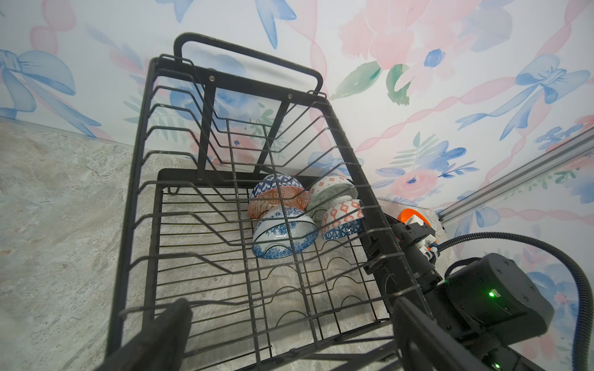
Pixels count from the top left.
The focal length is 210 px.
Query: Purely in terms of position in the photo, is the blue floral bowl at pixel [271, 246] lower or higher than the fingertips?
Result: higher
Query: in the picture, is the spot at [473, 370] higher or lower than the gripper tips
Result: lower
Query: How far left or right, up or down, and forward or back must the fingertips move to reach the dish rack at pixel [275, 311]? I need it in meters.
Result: left by 0.024, down by 0.223, forward by 0.156
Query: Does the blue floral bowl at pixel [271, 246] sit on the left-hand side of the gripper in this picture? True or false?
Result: true
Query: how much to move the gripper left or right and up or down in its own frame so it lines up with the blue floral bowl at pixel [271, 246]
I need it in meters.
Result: left by 0.033, down by 0.152
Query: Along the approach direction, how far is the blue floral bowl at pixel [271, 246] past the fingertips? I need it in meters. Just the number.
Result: 0.218
